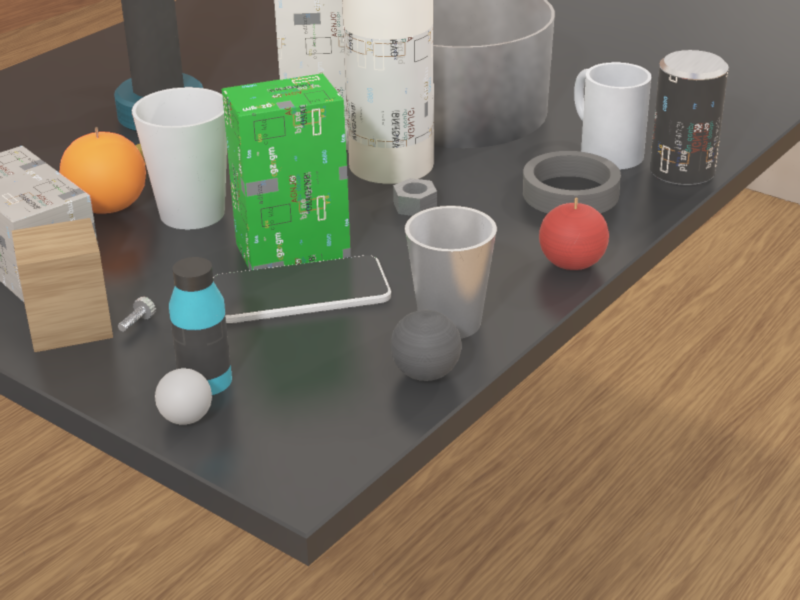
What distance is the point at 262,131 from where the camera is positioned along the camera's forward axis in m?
1.144

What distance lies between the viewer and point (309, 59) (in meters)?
1.370

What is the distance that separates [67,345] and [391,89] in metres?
0.407

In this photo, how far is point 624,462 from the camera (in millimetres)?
2311

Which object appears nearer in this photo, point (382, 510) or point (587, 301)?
point (587, 301)

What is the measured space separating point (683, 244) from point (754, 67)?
4.451 ft

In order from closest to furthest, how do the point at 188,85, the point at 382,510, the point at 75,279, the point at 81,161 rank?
1. the point at 75,279
2. the point at 81,161
3. the point at 188,85
4. the point at 382,510

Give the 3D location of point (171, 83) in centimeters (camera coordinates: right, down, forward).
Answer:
(-25.0, -23.7, 146.5)

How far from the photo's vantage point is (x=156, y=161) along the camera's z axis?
124.8cm

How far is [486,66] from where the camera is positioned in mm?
1378

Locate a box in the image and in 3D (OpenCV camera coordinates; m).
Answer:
[288, 171], at (-0.098, -0.113, 1.172)

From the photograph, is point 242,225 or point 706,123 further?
point 706,123

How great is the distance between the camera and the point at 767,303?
2.726 metres

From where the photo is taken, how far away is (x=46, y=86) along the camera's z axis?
1.584 meters

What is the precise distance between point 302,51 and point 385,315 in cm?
34.9

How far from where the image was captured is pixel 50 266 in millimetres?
1083

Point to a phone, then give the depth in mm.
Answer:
(302,288), 1181 mm

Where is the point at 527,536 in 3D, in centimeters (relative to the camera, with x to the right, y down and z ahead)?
(20.6, 38.1, 215.9)

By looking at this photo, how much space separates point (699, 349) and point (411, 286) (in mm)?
1512
